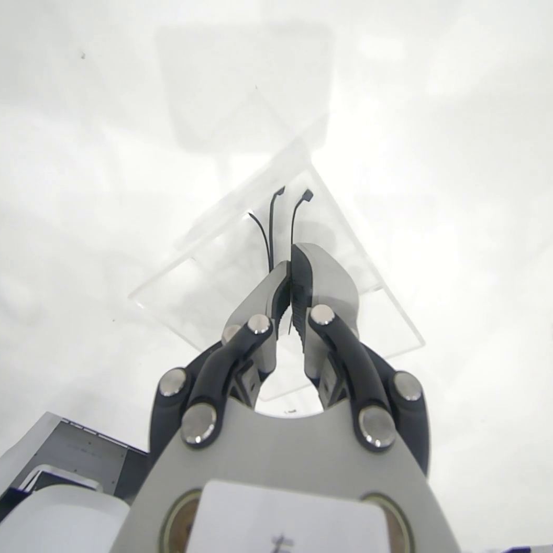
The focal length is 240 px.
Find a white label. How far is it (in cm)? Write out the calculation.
Location: (238, 517)
Edge pixels: (196, 516), (385, 516)
Span in pixels = 385 - 196 = 189 px
Actual span: about 3.6 cm
Distance from the camera = focal length * actual span / span in pixels = 240 * 3.6 / 189 = 4.6 cm
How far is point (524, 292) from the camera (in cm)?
13.5
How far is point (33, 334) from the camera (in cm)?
17.9
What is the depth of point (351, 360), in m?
0.07
